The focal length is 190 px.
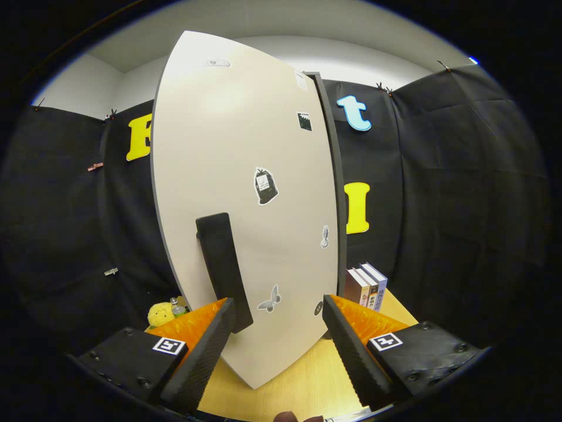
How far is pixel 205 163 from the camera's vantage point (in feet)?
0.529

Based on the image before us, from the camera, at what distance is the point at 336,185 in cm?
36.5

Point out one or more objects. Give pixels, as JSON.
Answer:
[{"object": "desk", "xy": [301, 381]}, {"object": "door", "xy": [242, 176]}]

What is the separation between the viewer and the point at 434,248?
730 millimetres

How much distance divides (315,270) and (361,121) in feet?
2.994

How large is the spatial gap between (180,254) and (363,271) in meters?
0.606

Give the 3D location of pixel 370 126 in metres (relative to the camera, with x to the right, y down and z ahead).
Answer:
(0.472, -0.515, 0.847)

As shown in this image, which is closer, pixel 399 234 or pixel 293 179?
pixel 293 179

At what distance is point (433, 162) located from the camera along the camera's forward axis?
70.0cm

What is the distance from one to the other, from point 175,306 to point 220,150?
0.652m

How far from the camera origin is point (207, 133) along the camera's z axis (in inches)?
6.33

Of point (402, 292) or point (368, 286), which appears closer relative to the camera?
point (368, 286)

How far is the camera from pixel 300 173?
0.274 metres

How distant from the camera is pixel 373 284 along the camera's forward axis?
481mm

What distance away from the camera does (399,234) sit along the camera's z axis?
3.087 ft

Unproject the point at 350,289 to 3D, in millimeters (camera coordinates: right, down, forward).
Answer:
(239, 304, 575)

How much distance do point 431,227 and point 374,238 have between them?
330 mm
